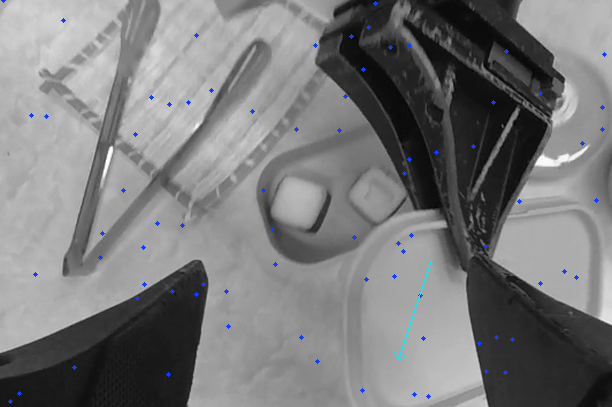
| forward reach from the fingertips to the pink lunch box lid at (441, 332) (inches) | 0.8 |
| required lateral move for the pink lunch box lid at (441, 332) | right |
